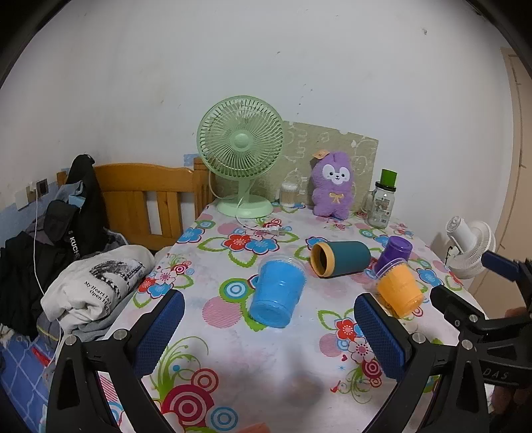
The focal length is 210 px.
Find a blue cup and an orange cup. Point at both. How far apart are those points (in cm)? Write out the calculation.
Blue cup: pixel (278, 291), depth ≈ 24.0 cm
Orange cup: pixel (399, 291), depth ≈ 25.3 cm
Offset across the image ≈ 18.7 cm
Depth offset = 25.3 - 24.0 = 1.3 cm
Total distance = √(offset across the image² + depth offset²) = √(18.7² + 1.3²) = 18.7 cm
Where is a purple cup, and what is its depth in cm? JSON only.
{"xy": [396, 251], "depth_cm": 31.9}
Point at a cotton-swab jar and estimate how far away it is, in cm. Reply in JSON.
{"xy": [288, 195], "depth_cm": 66.1}
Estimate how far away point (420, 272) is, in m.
0.374
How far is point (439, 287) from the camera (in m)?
0.107
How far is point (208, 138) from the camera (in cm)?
44.0
